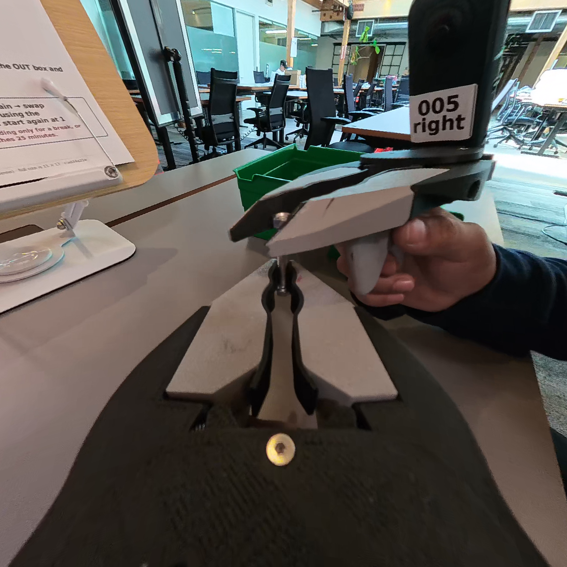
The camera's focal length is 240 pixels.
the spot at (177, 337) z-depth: 3.2 inches
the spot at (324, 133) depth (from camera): 82.3 inches
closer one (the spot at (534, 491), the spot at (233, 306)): The spot at (233, 306)
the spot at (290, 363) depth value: 8.6 inches
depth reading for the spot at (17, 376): 8.0 inches
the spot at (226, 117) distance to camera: 108.6 inches
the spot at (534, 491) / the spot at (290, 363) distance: 7.1 inches
